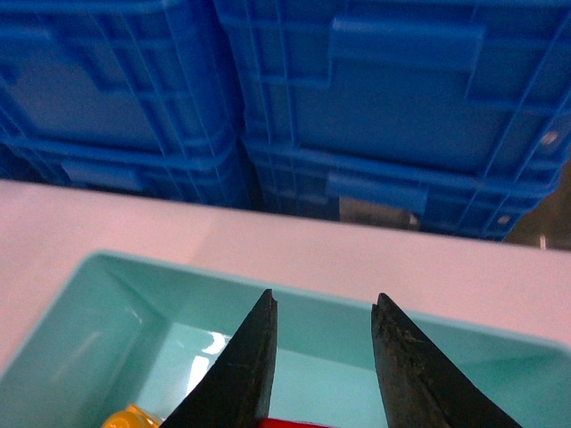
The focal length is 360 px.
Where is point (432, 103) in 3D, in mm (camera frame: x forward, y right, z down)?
(287, 114, -96)

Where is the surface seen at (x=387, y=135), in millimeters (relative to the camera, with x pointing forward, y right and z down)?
(327, 88, -79)

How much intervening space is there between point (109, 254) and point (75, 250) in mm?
174

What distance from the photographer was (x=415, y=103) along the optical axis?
11.45 inches

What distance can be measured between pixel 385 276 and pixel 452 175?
0.115 metres

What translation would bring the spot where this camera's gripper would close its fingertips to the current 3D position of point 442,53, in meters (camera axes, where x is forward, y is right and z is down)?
(0.140, 0.094, -0.138)

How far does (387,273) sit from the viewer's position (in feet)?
1.102

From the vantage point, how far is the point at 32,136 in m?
0.424

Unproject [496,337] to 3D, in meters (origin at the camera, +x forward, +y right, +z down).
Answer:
(0.196, 0.113, 0.064)

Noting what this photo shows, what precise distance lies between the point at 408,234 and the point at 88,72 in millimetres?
332

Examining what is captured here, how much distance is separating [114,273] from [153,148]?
16.7 cm

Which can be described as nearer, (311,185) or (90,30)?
(90,30)

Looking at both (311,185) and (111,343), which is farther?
(311,185)

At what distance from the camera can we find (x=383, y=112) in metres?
0.307

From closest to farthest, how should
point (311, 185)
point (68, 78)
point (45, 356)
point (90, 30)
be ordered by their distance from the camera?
1. point (45, 356)
2. point (90, 30)
3. point (68, 78)
4. point (311, 185)

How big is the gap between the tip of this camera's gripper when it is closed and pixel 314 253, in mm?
255

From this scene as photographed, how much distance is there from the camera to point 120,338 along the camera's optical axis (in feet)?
0.943

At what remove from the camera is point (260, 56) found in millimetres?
301

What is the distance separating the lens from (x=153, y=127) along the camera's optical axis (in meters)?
0.348

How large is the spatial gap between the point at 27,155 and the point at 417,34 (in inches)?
18.50

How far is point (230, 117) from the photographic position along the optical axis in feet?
1.226

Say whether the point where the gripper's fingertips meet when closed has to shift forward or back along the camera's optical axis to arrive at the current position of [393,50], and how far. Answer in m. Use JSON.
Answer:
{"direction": "forward", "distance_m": 0.148}

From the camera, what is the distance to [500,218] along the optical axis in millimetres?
363

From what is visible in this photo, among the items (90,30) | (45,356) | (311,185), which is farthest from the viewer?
(311,185)

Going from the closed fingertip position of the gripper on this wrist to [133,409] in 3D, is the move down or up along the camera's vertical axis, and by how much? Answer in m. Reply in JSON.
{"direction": "down", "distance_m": 0.102}

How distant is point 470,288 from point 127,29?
1.170 ft

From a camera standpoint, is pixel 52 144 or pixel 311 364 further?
pixel 52 144
